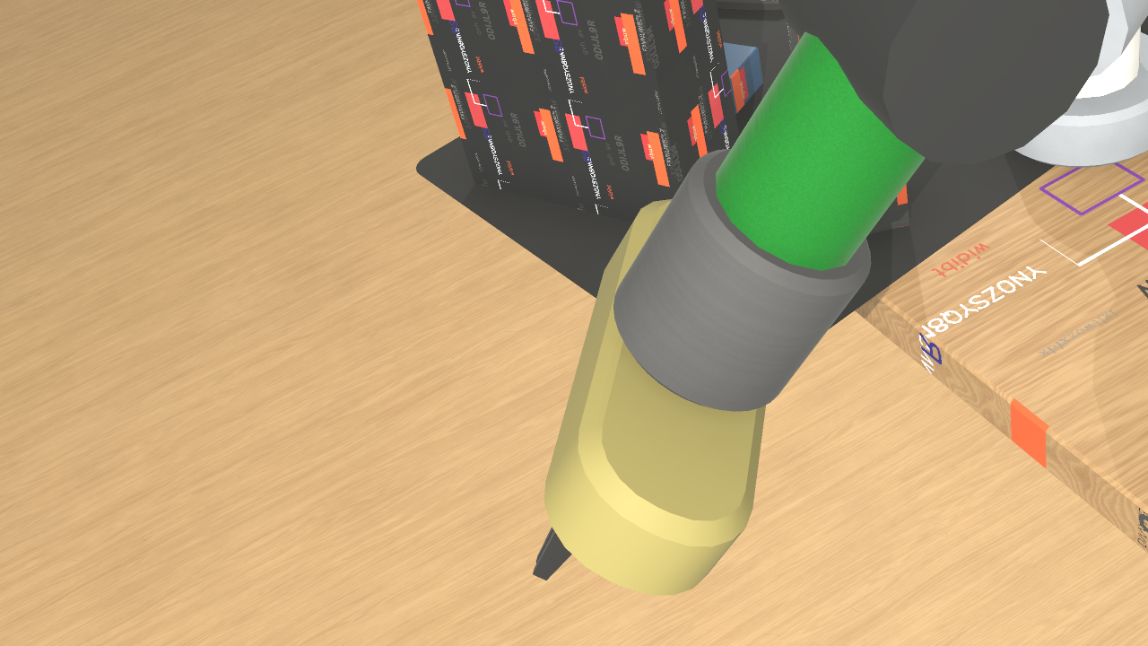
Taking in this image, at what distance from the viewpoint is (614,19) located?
31.58 inches

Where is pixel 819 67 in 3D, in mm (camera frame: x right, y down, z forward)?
(58, -60, 360)

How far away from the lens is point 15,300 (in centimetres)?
227.2

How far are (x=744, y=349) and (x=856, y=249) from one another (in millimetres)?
38

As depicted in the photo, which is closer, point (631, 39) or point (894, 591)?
point (631, 39)

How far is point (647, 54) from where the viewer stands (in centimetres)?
80.5

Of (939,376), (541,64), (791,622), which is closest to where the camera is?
(939,376)

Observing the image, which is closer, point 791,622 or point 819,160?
point 819,160

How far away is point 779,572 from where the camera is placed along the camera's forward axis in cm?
159.3

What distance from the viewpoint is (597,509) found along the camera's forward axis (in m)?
0.388

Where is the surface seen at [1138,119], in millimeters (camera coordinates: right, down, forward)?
(307, -111, 833)

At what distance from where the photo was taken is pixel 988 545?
1563 millimetres

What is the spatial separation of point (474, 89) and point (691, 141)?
14.0cm

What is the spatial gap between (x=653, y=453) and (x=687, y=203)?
0.065 m

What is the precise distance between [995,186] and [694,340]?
51.0 centimetres

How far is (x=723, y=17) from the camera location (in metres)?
1.058

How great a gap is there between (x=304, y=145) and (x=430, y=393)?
2.204 ft

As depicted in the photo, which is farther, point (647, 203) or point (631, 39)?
point (647, 203)

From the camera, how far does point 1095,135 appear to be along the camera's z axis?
2.742ft

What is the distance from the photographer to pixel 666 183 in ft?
2.835

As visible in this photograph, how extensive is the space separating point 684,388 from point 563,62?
46.7cm

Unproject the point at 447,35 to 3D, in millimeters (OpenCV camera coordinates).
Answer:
(-73, -167, 890)

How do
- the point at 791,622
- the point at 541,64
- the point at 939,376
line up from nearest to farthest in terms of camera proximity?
the point at 939,376 < the point at 541,64 < the point at 791,622
